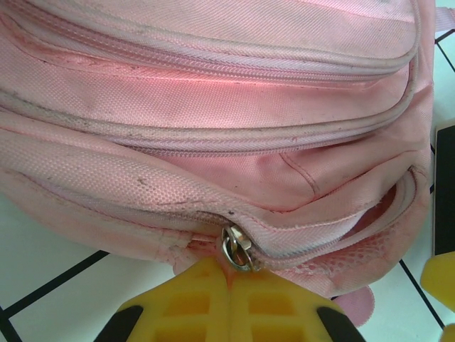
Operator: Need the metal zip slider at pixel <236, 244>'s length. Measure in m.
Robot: I make the metal zip slider at pixel <236, 244> about 0.012 m.
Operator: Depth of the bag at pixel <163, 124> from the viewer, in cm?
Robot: Approximately 8.4 cm.
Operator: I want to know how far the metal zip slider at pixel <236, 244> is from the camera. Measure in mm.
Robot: Around 76 mm.
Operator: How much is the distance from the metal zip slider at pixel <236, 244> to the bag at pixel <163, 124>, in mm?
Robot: It's about 41 mm.
